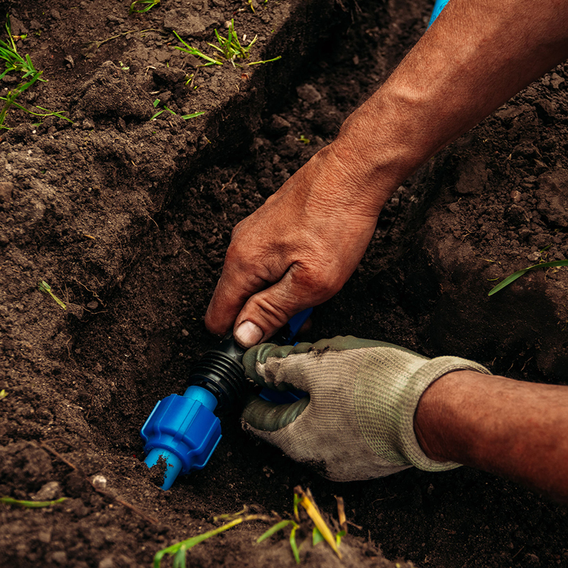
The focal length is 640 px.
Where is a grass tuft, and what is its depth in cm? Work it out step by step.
Location: (224, 48)
Edge pixels: (175, 45), (281, 57)
Size in the image = sqrt((281 - 175)^2 + (57 - 45)^2) = 107 px
True size ≈ 9.5 cm
Depth = focal length * true size / size in the image = 640 * 9.5 / 107 = 56.8 cm
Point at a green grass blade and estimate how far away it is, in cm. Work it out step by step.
Location: (294, 544)
Edge pixels: (292, 527), (297, 563)
Size in the image = sqrt((297 - 292)^2 + (563 - 527)^2) = 36 px
True size ≈ 2.2 cm
Depth = focal length * true size / size in the image = 640 * 2.2 / 36 = 39.1 cm
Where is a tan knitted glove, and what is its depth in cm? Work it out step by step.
Location: (346, 405)
Edge pixels: (253, 396), (487, 373)
Size in the image = sqrt((487 - 253)^2 + (396 - 373)^2) = 235 px
True size ≈ 17.3 cm
Depth = focal length * true size / size in the image = 640 * 17.3 / 235 = 47.1 cm
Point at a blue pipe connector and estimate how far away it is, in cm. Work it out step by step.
Location: (194, 410)
Edge pixels: (153, 466), (310, 308)
Size in the image = sqrt((310 - 153)^2 + (466 - 308)^2) = 223 px
True size ≈ 16.8 cm
Depth = focal length * true size / size in the image = 640 * 16.8 / 223 = 48.2 cm
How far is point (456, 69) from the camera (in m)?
0.47
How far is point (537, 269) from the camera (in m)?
0.50
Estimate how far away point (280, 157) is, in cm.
63.1
